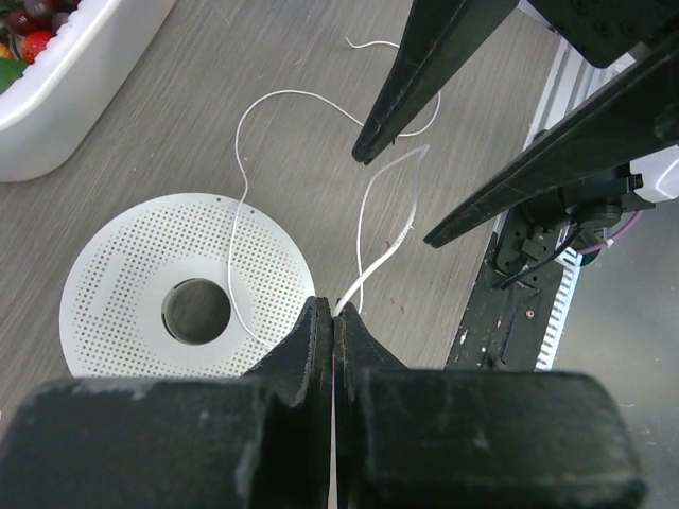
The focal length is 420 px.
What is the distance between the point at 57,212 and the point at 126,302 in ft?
0.440

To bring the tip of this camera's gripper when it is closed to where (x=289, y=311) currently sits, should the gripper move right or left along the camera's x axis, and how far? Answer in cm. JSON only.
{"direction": "left", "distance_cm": 4.0}

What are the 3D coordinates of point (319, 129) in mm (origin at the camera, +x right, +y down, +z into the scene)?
(-23, -140, 460)

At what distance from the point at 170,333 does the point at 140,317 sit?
2.6 centimetres

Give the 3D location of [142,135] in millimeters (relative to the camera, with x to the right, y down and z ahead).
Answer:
(-196, -121, 411)

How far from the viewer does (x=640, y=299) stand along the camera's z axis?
539mm

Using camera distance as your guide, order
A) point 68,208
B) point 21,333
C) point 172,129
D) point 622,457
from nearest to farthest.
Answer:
point 622,457
point 21,333
point 68,208
point 172,129

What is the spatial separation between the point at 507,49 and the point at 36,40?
52.1cm

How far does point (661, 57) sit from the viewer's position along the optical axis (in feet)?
0.280

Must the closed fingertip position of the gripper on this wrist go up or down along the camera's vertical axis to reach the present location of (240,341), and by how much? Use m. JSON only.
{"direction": "down", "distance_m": 0.052}

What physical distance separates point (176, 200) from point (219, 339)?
0.120 m

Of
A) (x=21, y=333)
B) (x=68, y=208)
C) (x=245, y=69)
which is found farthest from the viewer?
(x=245, y=69)

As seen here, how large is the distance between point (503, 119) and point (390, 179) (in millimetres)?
181

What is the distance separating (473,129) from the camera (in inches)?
20.16

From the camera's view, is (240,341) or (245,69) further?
(245,69)

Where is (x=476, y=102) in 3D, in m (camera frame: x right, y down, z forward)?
(0.171, -0.194, 0.520)

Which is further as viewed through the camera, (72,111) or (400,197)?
(400,197)

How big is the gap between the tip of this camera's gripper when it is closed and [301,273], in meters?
0.216

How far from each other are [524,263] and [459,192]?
114mm

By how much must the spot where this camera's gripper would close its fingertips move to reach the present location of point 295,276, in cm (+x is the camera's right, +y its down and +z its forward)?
(-3.6, -0.1, 21.3)

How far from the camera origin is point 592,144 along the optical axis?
100 mm

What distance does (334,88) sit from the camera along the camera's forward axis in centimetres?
47.2

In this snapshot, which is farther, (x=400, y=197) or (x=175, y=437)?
(x=400, y=197)

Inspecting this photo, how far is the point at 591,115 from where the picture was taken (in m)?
0.097

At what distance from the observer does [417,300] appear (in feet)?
1.509

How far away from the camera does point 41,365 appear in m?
0.362

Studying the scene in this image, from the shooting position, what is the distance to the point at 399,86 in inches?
4.87
